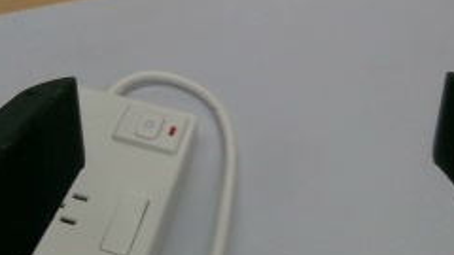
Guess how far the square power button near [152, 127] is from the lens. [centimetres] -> 23.8 cm
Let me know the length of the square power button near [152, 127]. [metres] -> 0.037 m
